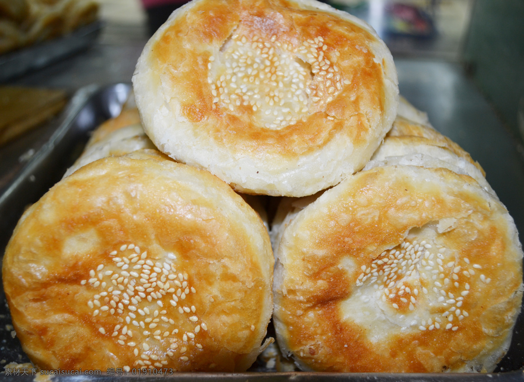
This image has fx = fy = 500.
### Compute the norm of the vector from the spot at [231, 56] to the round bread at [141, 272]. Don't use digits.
Ten centimetres.

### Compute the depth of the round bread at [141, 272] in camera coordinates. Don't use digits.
Nineteen centimetres.

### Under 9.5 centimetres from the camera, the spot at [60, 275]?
Nope.

